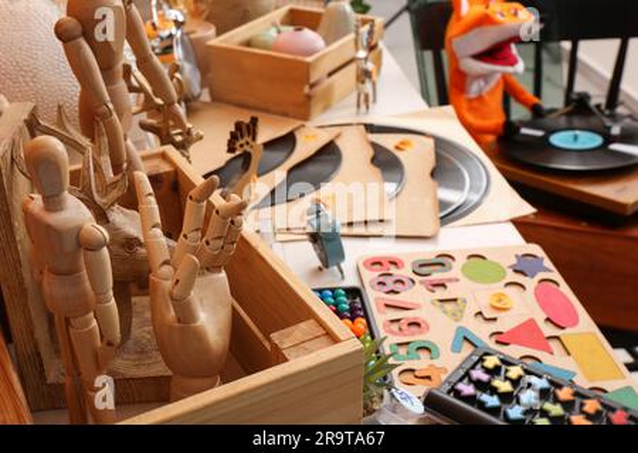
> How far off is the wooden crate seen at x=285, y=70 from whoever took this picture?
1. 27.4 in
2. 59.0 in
2
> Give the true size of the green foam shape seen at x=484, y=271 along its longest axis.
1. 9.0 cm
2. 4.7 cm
2
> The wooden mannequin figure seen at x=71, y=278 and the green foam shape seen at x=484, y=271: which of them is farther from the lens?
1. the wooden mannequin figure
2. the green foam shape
2
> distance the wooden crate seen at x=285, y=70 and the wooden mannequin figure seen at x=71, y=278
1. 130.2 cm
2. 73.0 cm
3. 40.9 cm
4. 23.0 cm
2
